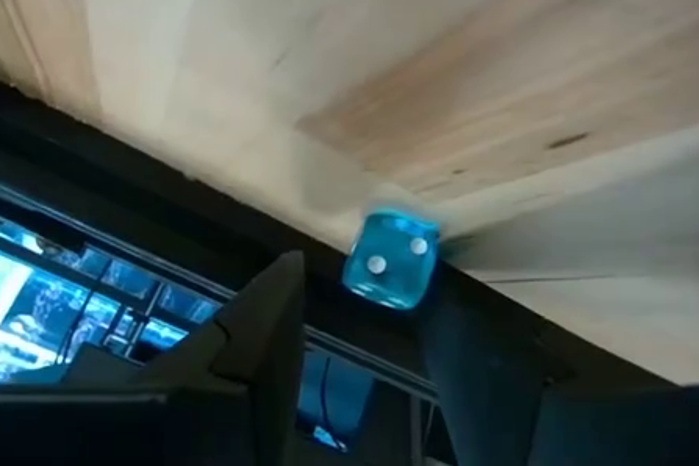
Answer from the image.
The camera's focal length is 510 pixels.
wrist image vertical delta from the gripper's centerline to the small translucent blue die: Up 14 mm
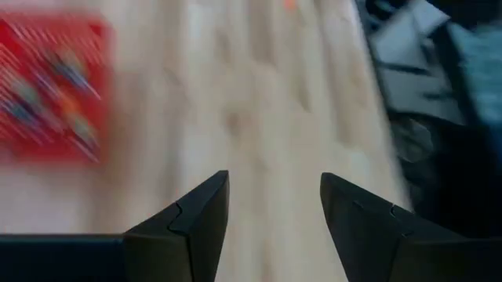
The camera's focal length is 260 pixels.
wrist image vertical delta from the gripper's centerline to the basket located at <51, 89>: Up 18 mm
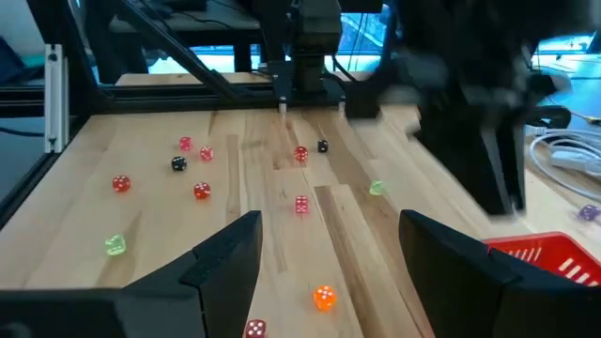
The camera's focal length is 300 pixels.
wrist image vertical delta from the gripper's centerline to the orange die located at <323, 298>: Down 126 mm
